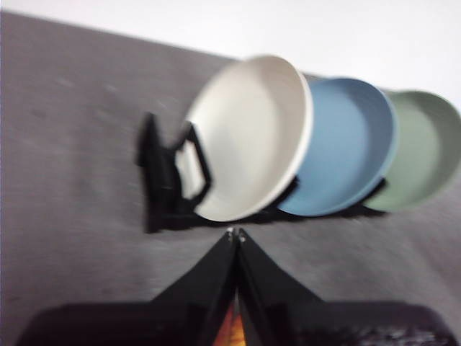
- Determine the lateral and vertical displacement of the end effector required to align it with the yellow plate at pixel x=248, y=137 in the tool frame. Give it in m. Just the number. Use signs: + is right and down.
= [0.016, 0.027]
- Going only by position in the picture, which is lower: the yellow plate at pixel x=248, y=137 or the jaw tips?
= the jaw tips
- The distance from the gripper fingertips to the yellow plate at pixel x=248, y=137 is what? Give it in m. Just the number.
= 0.277
